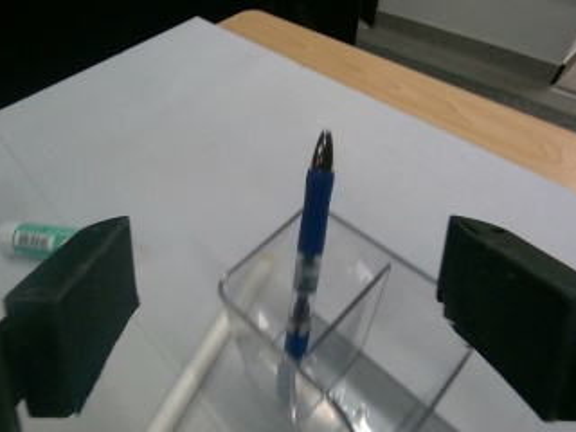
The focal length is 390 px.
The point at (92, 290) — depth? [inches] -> about 2.8 in
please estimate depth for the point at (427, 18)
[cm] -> about 165.9 cm
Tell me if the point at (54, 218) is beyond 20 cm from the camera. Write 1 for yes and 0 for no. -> 1
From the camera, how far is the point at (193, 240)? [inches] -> about 11.5 in
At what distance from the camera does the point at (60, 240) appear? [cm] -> about 26.3 cm
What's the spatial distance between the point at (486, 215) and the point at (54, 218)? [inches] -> about 13.4 in
